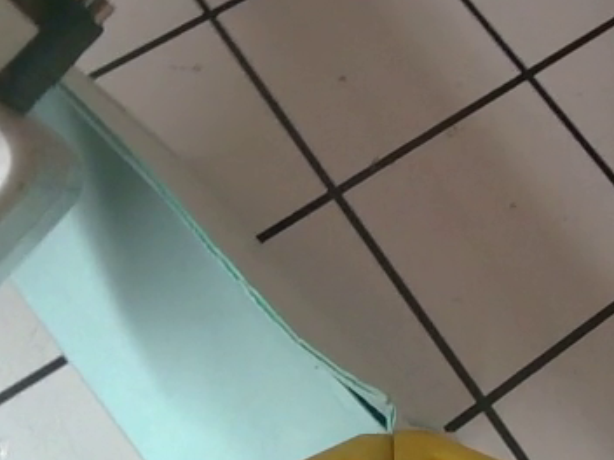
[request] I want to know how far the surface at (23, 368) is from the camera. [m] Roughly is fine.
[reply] 0.26 meters.
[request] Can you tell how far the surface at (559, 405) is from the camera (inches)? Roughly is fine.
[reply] 10 inches.
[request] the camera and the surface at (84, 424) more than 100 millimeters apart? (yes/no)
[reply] Yes.
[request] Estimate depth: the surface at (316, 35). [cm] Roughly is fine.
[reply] 30 centimeters.
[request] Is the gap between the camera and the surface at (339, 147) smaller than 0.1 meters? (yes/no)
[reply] No.
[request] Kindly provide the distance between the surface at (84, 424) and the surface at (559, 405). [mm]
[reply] 172 millimeters.
